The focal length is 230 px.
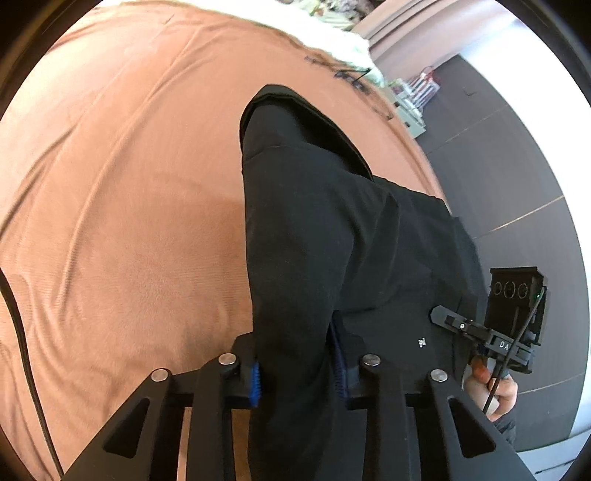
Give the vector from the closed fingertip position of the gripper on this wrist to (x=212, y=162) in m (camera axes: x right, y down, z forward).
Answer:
(-0.075, -0.116, 0.050)

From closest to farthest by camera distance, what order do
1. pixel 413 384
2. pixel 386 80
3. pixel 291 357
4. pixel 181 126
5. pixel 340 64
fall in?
1. pixel 413 384
2. pixel 291 357
3. pixel 181 126
4. pixel 340 64
5. pixel 386 80

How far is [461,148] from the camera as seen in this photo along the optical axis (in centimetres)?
108.2

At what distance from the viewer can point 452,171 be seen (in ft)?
3.83

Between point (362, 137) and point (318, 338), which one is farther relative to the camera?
point (362, 137)

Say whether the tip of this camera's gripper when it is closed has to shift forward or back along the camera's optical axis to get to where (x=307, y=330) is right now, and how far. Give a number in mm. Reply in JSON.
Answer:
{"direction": "back", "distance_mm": 45}

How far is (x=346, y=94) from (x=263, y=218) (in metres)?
0.50

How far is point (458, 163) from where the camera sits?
1.12m

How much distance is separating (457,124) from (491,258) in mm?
915

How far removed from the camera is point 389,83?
108.2 cm

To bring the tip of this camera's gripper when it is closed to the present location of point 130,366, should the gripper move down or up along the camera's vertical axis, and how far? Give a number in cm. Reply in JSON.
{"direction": "down", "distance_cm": 3.4}

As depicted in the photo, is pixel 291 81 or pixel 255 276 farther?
pixel 291 81

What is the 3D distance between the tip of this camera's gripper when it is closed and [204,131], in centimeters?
18.4

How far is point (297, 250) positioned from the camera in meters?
0.09

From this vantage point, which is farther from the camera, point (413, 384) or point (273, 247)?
point (273, 247)

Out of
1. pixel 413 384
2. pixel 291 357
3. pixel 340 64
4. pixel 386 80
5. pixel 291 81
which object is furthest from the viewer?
pixel 386 80

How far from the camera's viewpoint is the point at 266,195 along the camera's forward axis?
0.10m

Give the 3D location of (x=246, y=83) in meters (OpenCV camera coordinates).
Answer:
(-0.068, -0.231, 0.239)

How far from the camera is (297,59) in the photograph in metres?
0.38

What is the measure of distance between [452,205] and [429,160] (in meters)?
0.36

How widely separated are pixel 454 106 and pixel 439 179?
0.59m

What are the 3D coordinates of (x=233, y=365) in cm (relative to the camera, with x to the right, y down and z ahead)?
(-2.2, 3.9, 7.2)

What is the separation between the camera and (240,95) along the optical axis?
22.4 centimetres

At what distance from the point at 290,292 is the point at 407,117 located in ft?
5.08

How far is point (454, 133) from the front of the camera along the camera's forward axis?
109.8cm

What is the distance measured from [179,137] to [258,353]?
7.54 inches

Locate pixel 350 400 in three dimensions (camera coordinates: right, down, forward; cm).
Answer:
(1.7, 4.7, 6.1)
